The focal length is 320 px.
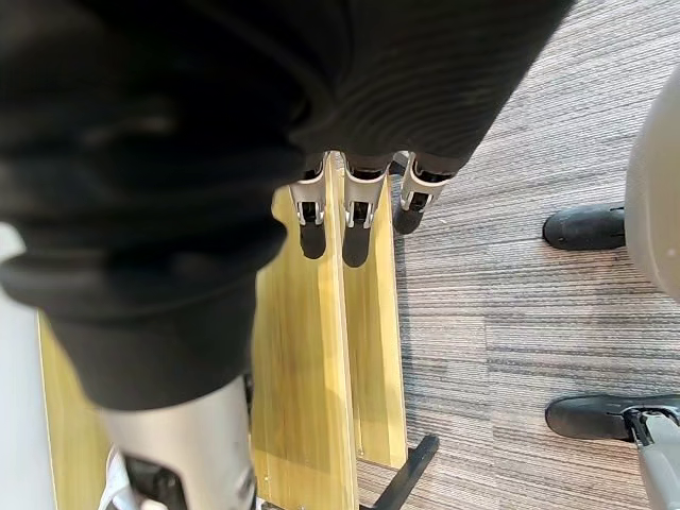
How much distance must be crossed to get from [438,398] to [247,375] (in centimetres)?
62.7

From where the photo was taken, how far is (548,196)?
1.623 ft

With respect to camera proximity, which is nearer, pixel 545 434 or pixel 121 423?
pixel 121 423

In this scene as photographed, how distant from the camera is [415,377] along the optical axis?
24.71 inches

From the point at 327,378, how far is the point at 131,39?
429 mm

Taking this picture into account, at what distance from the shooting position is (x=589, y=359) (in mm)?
474

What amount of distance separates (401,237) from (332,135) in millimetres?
588

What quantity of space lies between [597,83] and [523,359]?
1.411 ft

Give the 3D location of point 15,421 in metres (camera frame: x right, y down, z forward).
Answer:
(-0.319, 0.156, 0.314)

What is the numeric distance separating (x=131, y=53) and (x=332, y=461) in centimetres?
47.3

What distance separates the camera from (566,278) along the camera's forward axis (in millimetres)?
487

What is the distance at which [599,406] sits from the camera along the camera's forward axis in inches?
17.98

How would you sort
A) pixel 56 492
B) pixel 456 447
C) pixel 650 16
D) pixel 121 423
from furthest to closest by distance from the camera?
pixel 456 447 → pixel 650 16 → pixel 56 492 → pixel 121 423

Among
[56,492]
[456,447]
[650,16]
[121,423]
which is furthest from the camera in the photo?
[456,447]

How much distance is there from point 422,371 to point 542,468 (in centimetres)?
23.3

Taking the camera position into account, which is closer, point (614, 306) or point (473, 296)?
point (614, 306)

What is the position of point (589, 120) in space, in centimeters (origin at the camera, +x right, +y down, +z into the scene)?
(37.8, -21.5, 46.4)

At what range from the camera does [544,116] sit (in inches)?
19.47

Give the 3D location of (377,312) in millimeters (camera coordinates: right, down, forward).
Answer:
(82, 81, 564)

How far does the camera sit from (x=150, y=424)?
5.1cm

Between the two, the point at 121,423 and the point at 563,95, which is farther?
the point at 563,95

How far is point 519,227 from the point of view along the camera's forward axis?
520 millimetres

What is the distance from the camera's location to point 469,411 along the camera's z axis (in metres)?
0.573
